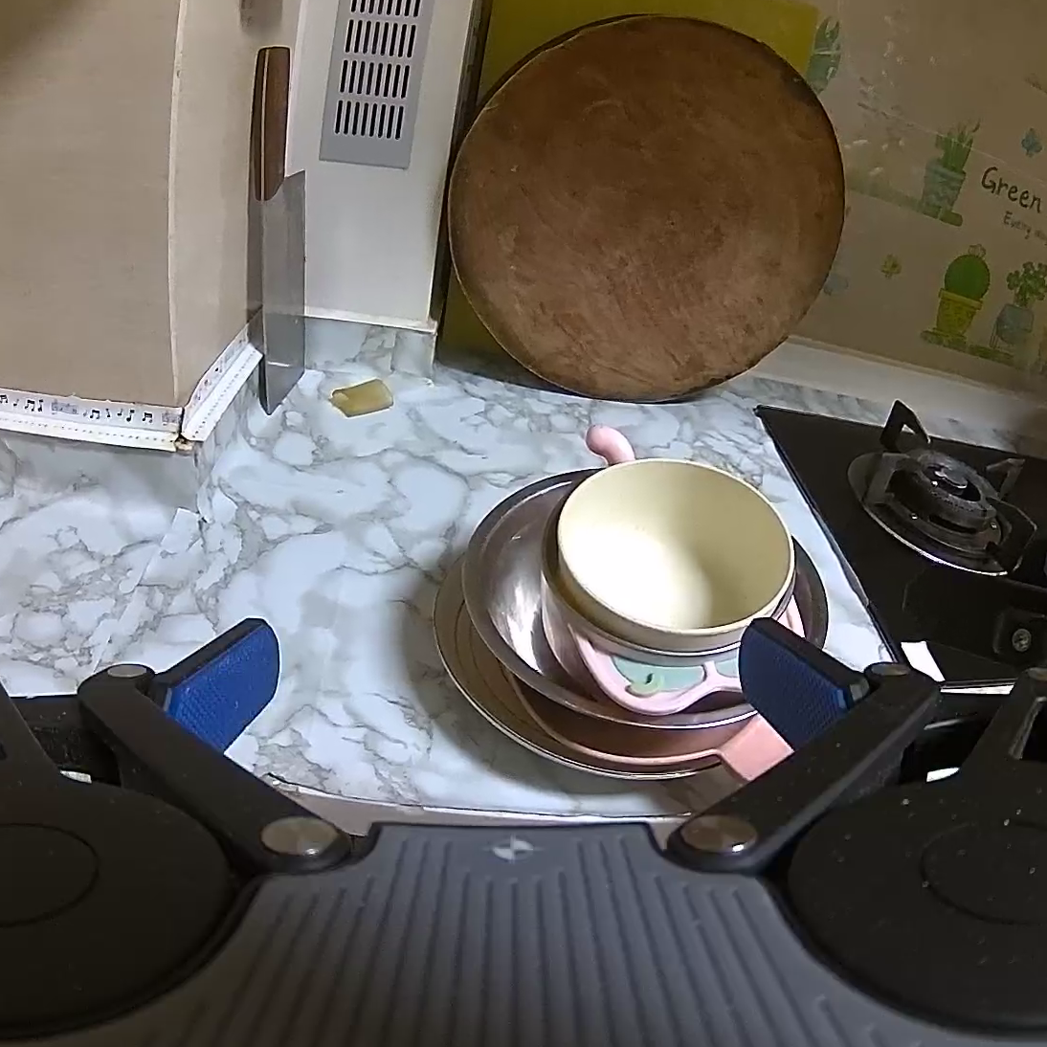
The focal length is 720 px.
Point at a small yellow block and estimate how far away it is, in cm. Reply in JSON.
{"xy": [361, 397], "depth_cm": 62.6}
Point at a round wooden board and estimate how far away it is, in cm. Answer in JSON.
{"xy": [648, 209], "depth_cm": 61.4}
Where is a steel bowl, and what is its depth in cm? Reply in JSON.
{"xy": [509, 591], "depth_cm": 34.8}
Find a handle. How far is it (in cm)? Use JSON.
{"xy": [638, 678], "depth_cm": 28.9}
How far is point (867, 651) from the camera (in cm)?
45.5
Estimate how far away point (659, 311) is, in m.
0.676
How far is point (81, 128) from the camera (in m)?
0.339
